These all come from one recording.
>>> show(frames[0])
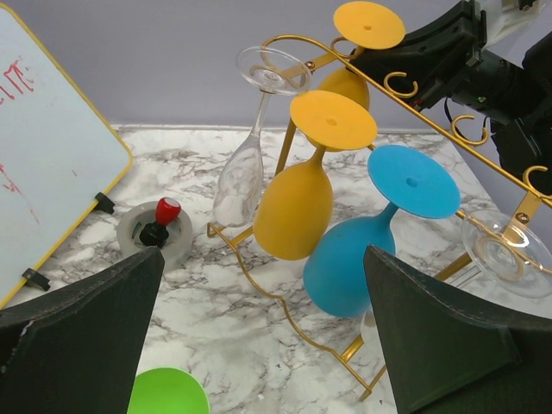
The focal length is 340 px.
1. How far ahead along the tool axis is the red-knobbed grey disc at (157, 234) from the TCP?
Roughly 0.224 m.
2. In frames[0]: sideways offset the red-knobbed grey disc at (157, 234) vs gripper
About 0.179 m to the left.
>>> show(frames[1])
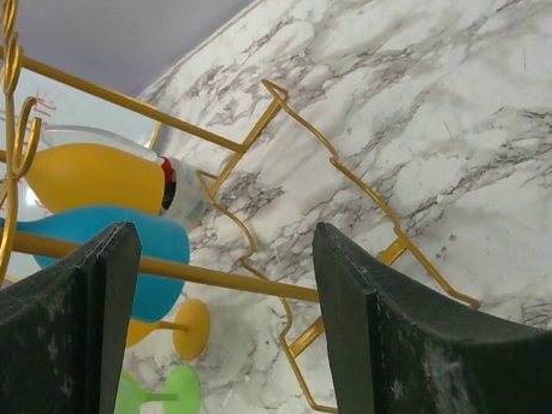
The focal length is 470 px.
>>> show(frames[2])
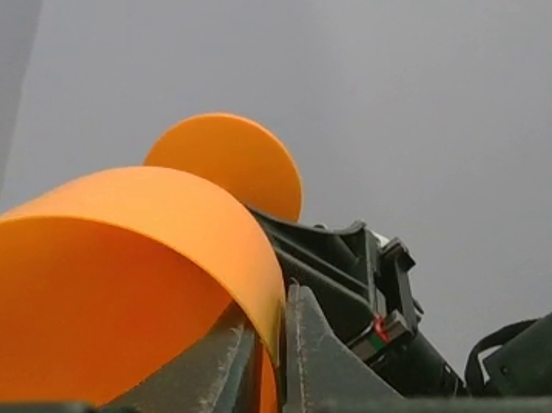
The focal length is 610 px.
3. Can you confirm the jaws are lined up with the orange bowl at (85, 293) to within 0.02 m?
No.
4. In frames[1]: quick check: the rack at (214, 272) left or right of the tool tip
That's left.
